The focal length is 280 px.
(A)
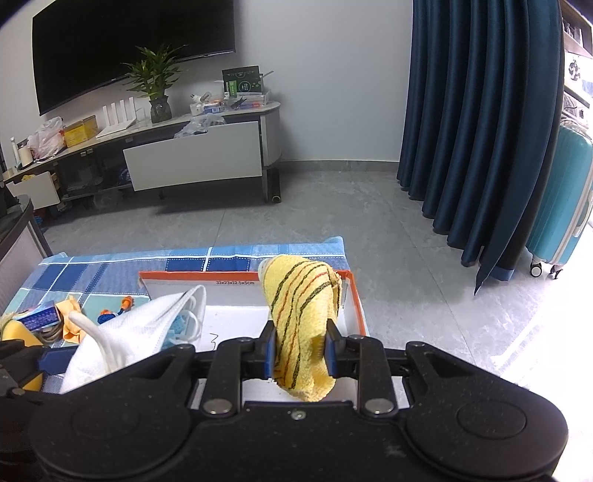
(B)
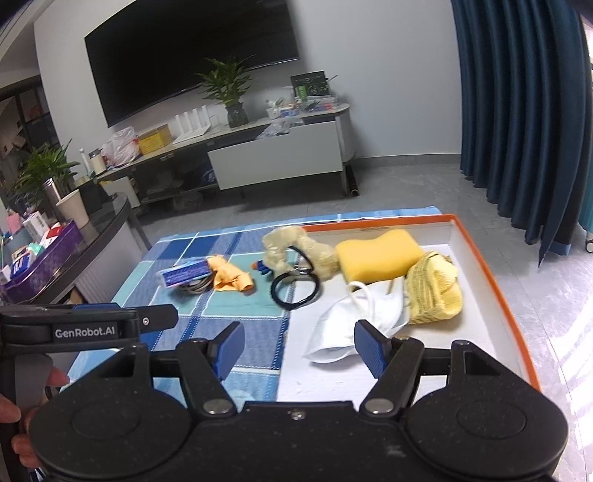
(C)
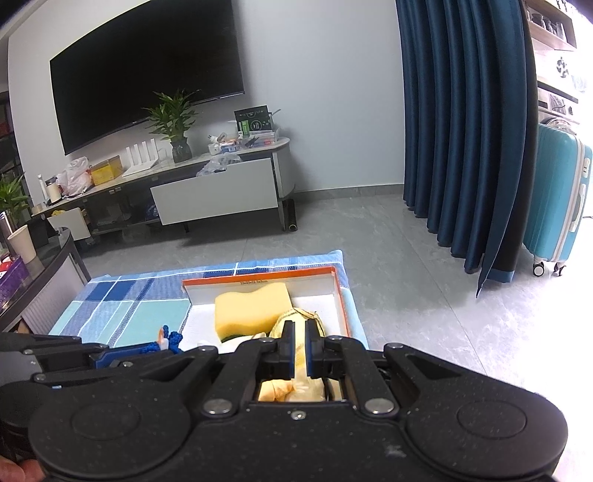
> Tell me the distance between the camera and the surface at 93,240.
158.1 centimetres
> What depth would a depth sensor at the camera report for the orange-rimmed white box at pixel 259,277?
38.3 centimetres
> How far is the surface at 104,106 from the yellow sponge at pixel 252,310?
177.6 centimetres
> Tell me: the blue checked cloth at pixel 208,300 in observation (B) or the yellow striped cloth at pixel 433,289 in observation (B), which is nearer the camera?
the yellow striped cloth
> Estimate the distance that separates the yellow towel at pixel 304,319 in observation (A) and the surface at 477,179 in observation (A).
95.3 centimetres
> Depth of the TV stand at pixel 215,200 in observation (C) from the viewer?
120.5 centimetres
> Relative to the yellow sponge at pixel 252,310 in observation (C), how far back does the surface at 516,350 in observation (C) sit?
28.1 centimetres
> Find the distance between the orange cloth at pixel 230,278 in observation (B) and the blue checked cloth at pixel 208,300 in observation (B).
4.6 centimetres
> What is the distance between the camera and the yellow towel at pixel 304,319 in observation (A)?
11.6 centimetres
